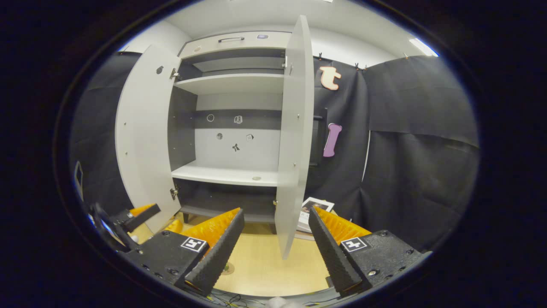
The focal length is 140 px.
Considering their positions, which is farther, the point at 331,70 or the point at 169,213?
the point at 331,70

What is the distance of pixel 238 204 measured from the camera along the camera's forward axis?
0.700 meters

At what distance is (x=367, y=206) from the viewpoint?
0.946m

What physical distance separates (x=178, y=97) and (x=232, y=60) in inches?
12.98

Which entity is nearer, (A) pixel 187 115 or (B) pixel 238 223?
(B) pixel 238 223

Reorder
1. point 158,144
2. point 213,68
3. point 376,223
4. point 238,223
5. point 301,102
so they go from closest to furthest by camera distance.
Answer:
point 238,223, point 301,102, point 158,144, point 213,68, point 376,223

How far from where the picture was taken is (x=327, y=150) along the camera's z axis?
103.0cm

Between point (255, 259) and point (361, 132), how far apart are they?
1.223 m

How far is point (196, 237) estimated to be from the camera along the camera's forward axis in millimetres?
77

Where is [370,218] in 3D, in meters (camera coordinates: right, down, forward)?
(0.848, 0.611, 0.870)

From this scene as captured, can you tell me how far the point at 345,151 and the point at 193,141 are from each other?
1109 mm

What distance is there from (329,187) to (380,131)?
2.298 feet

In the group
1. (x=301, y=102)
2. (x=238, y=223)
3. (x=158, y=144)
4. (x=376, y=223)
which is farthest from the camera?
(x=376, y=223)

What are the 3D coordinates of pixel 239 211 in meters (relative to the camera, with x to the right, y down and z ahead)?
(-0.039, 0.068, 0.138)

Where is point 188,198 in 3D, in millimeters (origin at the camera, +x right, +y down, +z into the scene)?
(-481, 262, 620)

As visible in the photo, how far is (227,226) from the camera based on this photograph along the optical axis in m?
0.106

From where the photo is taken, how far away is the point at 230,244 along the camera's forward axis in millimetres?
90

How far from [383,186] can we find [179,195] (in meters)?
1.354

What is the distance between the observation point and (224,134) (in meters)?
0.714

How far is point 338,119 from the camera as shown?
97.3cm

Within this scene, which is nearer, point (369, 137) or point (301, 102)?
point (301, 102)

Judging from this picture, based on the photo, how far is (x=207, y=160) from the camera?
746 millimetres

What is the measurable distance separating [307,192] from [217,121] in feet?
3.027
